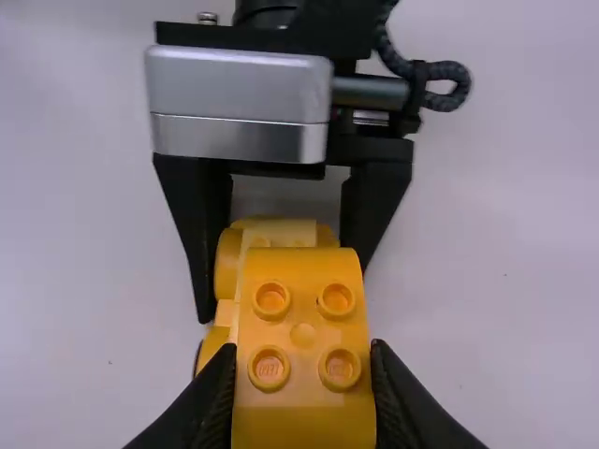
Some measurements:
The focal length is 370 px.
Question: how far away is the surface at (429, 236) from the camera in this shot
Report lengths in inches.
Answer: about 8.1 inches

Question: I want to know how far the surface at (189, 30) is from the camera. Report lengths in inches.
Answer: about 4.0 inches

Question: Out of the surface at (527, 72) and the surface at (157, 328), which one is the farther away?
Answer: the surface at (527, 72)

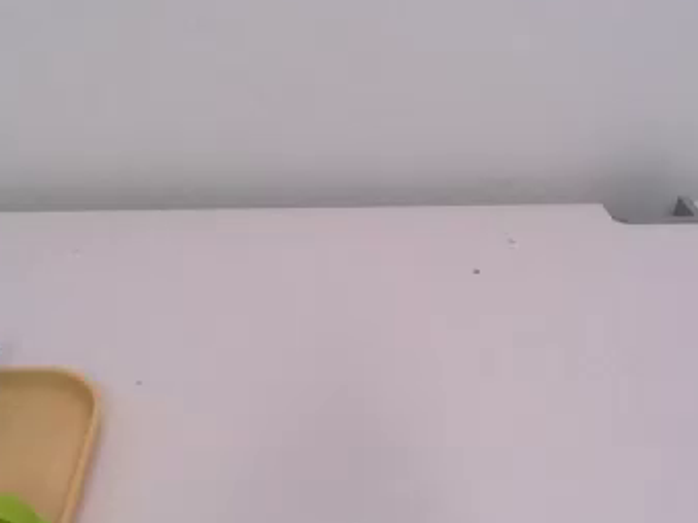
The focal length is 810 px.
Question: how far away is the surface at (116, 192) from the camera in this shot
Report lengths in inches.
Answer: about 22.8 inches

Question: I want to know how far the surface at (353, 143) is from the camera. Report lengths in inches.
Answer: about 22.5 inches

Question: Out of the surface at (38, 414) and the surface at (458, 87), which one is the farther away?
Answer: the surface at (458, 87)

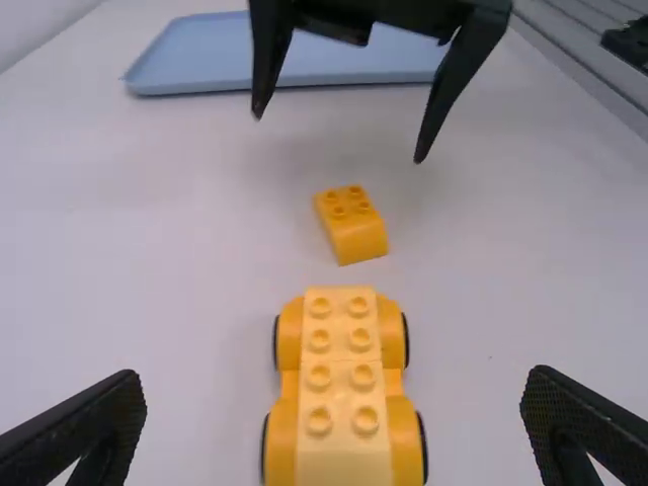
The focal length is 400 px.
Question: how far away is the surface at (314, 164) from the camera in this shot
Report lengths in inches.
Answer: about 12.6 inches

Question: I want to know how far the surface at (72, 95) is from the camera. Report lengths in inches.
Answer: about 17.0 inches

Question: Out of the surface at (541, 137) and the surface at (464, 73), which one is the farther away?
Answer: the surface at (541, 137)

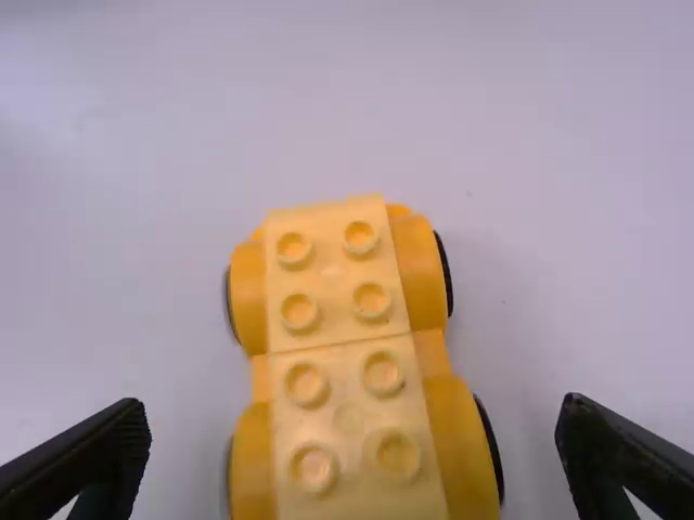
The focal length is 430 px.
Question: how far away is the surface at (270, 199) from the camera in this shot
Report lengths in inches.
Answer: about 6.2 inches

Question: I want to know how far the surface at (470, 96) is from the camera. Report lengths in inches.
Answer: about 6.8 inches

Question: Out of the surface at (407, 275) and the surface at (155, 176), which one is the farther away?
Answer: the surface at (155, 176)

